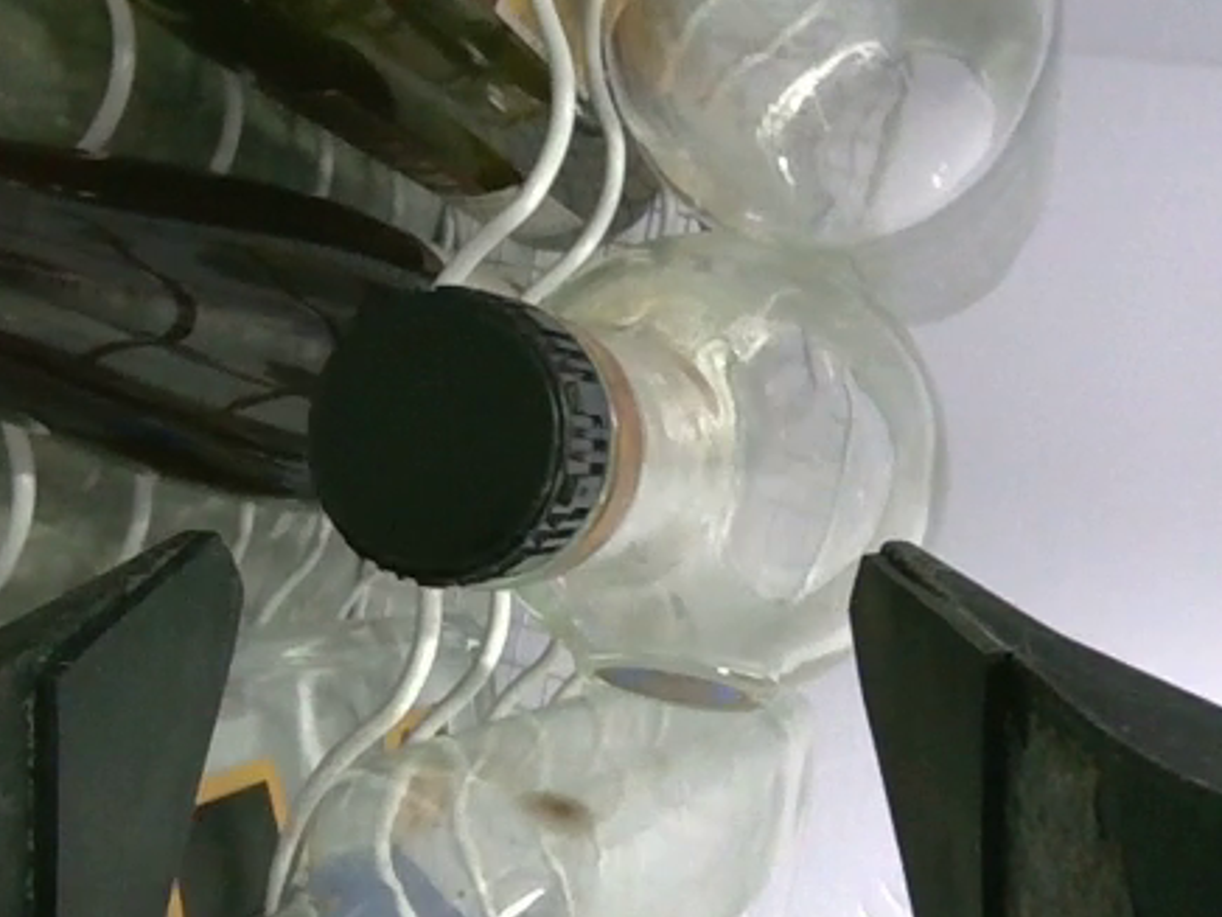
From the camera's perspective, is 'to the left of the black cap at (463, 419)' a wrong description of where the bottle at (124, 298) is?
(A) yes
(B) no

(B)

In this frame rotated by 180 degrees, is the bottle at (124, 298) to the left or right of the black cap at (463, 419)?
(A) right
(B) left

(A)

If you set aside whichever of the bottle at (124, 298) and the black cap at (463, 419) is farther from the camera, is the black cap at (463, 419) what remains?
(A) yes
(B) no

(A)

